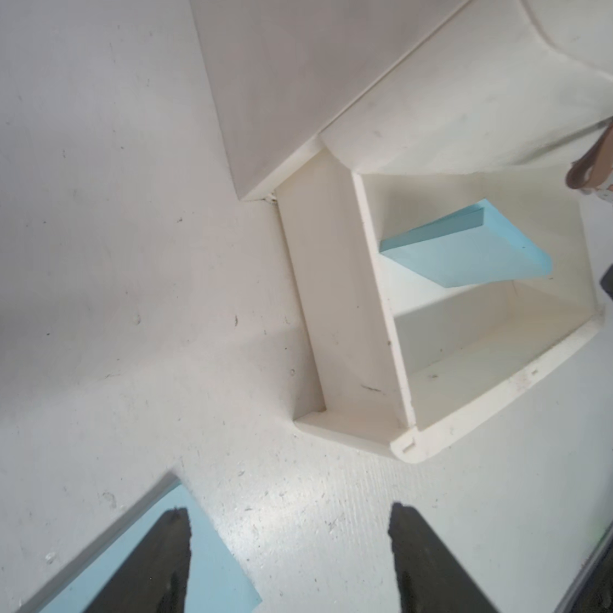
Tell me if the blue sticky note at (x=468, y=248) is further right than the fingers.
yes

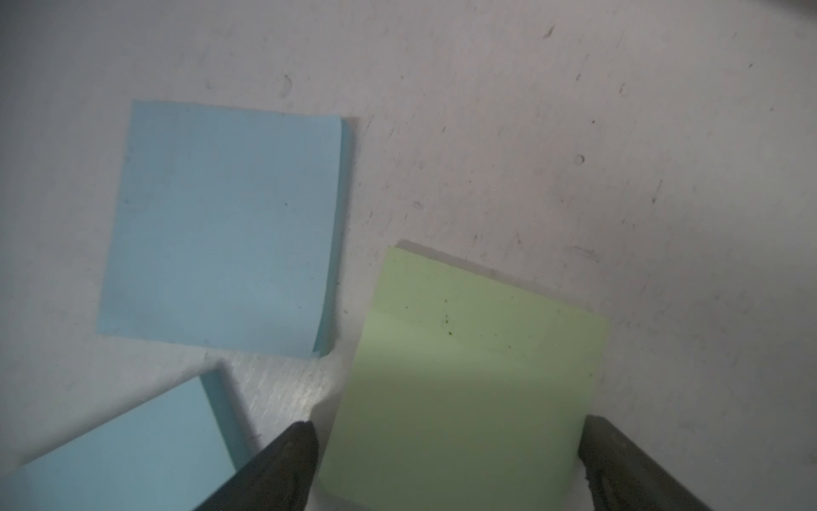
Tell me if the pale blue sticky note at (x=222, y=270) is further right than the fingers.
no

